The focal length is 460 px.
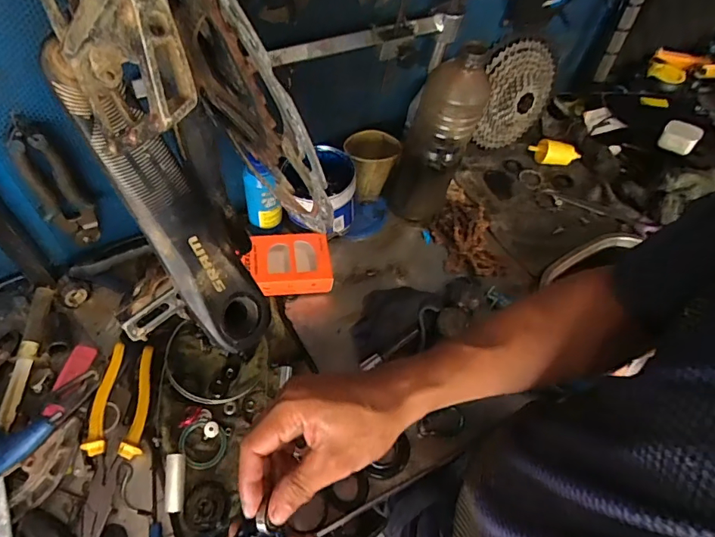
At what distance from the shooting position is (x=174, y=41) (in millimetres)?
155

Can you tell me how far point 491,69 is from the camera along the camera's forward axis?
0.70 m

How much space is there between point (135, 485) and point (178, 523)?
6.8 cm

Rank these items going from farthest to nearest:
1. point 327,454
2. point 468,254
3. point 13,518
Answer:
point 468,254 > point 13,518 > point 327,454

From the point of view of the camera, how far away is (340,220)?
0.65 metres

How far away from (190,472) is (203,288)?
30.4 centimetres

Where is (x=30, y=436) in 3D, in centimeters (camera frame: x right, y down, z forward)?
(-33.9, 17.3, 44.8)

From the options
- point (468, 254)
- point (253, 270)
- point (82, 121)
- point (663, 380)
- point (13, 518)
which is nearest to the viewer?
point (82, 121)

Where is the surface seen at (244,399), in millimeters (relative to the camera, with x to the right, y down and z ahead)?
(-137, 155, 545)

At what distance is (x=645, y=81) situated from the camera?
32.52 inches

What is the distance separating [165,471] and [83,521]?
3.39 inches

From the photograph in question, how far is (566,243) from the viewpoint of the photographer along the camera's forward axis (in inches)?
28.25

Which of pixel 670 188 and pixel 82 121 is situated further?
pixel 670 188

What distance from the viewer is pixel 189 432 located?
1.690ft

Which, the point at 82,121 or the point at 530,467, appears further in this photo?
the point at 530,467

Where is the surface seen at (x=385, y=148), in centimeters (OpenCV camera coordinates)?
(3.5, -17.0, 66.1)

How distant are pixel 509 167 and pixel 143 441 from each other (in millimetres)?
676

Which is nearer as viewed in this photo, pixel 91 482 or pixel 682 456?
pixel 682 456

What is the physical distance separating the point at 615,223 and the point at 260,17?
591 mm

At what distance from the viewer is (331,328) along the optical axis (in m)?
0.61

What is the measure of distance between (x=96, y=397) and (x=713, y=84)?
41.47 inches

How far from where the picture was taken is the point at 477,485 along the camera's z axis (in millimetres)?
407

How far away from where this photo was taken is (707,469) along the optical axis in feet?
0.72
